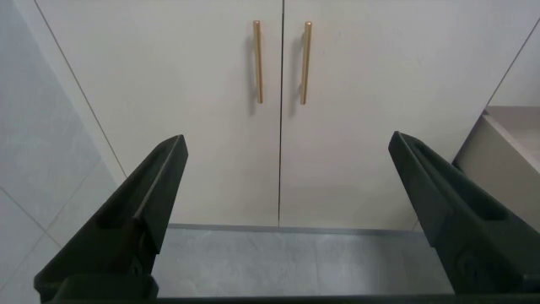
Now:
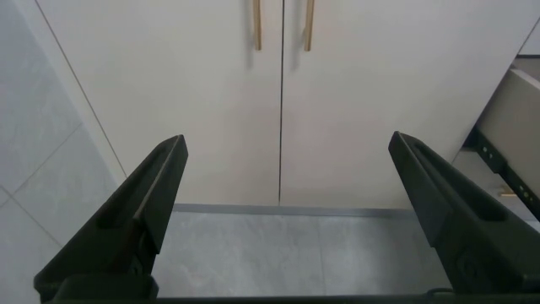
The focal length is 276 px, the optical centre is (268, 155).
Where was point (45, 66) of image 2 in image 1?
[72, 112]
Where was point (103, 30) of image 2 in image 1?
[123, 84]
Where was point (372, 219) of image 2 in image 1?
[366, 236]
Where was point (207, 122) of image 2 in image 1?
[214, 157]
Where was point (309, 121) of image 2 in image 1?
[305, 157]
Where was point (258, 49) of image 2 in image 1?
[260, 101]
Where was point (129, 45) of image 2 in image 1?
[146, 96]
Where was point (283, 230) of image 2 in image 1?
[282, 247]
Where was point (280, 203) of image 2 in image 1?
[279, 224]
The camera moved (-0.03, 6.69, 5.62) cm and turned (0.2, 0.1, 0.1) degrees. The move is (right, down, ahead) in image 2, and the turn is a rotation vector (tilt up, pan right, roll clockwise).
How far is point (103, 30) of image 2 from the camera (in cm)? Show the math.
Same point in image 1: (123, 84)
Lens distortion: small
Without the rotation = (123, 84) rotated by (-0.2, -0.1, -0.1) degrees = (122, 85)
Shift in y = 85 - 30 = 55 px
Pixels from centre = 85 - 155 = -70 px
Depth = (focal length * move down - pixels from centre * move ahead) / shift = (276 * 6.69 - (-70) * 5.62) / 55 = (1846.44 - (-393.4)) / 55 = 2239.84 / 55 = 40.7 cm
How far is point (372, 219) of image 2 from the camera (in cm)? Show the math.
Same point in image 1: (366, 236)
Lens distortion: small
Without the rotation = (366, 236) rotated by (-0.2, -0.1, -0.1) degrees = (366, 237)
Shift in y = 237 - 219 = 18 px
Pixels from centre = 237 - 155 = 82 px
Depth = (focal length * move down - pixels from centre * move ahead) / shift = (276 * 6.69 - 82 * 5.62) / 18 = (1846.44 - 460.84) / 18 = 1385.6 / 18 = 77.0 cm
